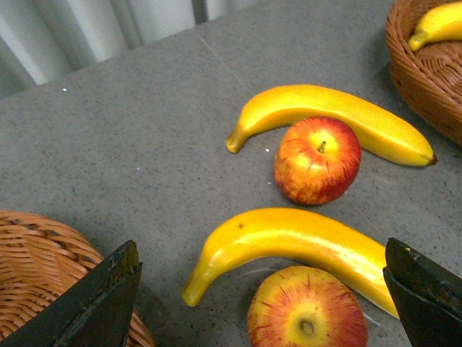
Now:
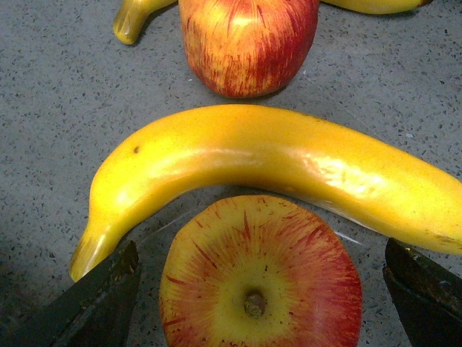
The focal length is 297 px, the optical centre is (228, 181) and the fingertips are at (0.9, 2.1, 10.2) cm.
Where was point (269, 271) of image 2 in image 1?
[318, 310]
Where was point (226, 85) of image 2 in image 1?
[297, 196]
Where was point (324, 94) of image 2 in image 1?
[357, 210]
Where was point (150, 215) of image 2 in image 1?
[237, 267]
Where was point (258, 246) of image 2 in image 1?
[314, 295]
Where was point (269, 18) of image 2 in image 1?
[331, 169]
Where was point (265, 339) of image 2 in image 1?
[312, 346]
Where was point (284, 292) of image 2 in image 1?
[325, 323]
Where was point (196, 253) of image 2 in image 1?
[280, 292]
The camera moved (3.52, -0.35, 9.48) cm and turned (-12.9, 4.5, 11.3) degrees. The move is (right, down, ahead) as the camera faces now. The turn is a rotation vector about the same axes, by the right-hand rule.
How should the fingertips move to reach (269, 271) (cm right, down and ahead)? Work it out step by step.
Same point in image 1: (318, 310)
Lens distortion: small
Without the rotation = (318, 310) rotated by (12.9, -4.5, -11.3) degrees = (304, 219)
Parallax in y = 219 − 271 = -52 px
Pixels from centre = 219 − 181 = 38 px
Depth = (focal length × move down − pixels from centre × move ahead) / parallax = (297 × (-0.35) − 38 × 9.48) / (-52) = (-103.95 − 360.24) / (-52) = -464.19 / (-52) = 8.9 cm
Right of the camera = (x − centre x) × depth / focal length = (269 − 228) × 8.9 / 297 = 1.2 cm
Down from the camera = (y − centre y) × depth / focal length = (271 − 181) × 8.9 / 297 = 2.7 cm
From the fingertips = (right, down, depth) − fingertips = (1.2, 2.7, 8.9) − (0.9, 2.1, 10.2) = (0.3, 0.6, -1.3) cm
Between the fingers? yes
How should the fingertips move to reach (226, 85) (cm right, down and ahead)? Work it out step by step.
Same point in image 1: (297, 196)
Lens distortion: small
Without the rotation = (297, 196) rotated by (12.9, -4.5, -11.3) degrees = (269, 118)
Parallax in x = 269 − 226 = 43 px
Pixels from centre = 269 − 228 = 41 px
Depth = (focal length × move right − pixels from centre × move ahead) / parallax = (297 × 3.52 − 41 × 9.48) / 43 = (1045.44 − 388.68) / 43 = 656.76 / 43 = 15.3 cm
Right of the camera = (x − centre x) × depth / focal length = (226 − 228) × 15.3 / 297 = -0.1 cm
Down from the camera = (y − centre y) × depth / focal length = (85 − 181) × 15.3 / 297 = -4.9 cm
From the fingertips = (right, down, depth) − fingertips = (-0.1, -4.9, 15.3) − (0.9, 2.1, 10.2) = (-1.0, -7.0, 5.1) cm
Between the fingers? no
